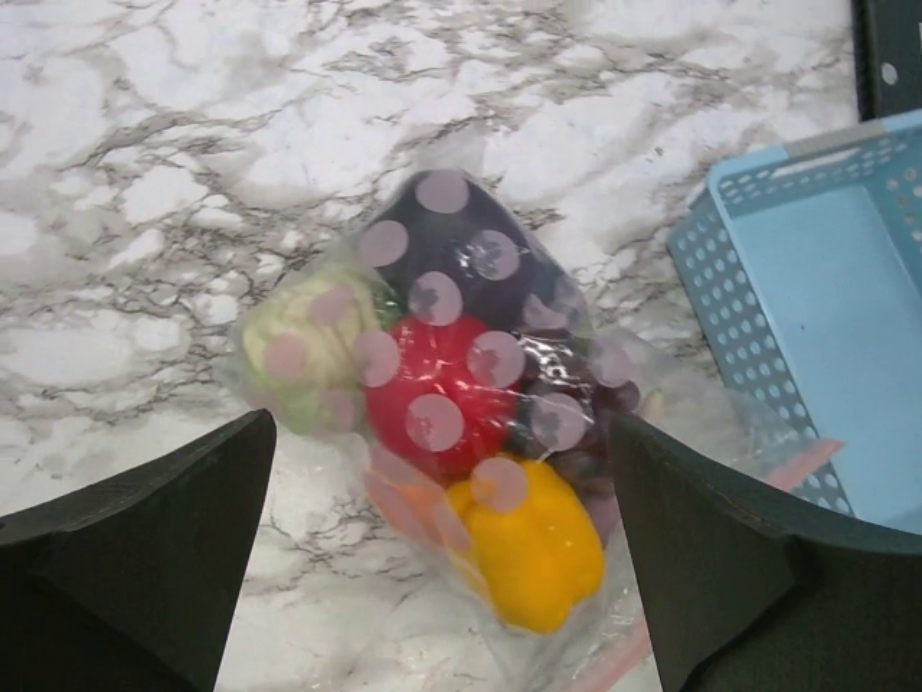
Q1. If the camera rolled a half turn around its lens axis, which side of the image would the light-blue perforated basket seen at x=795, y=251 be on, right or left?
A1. Left.

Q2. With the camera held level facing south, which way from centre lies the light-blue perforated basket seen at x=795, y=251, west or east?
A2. West.

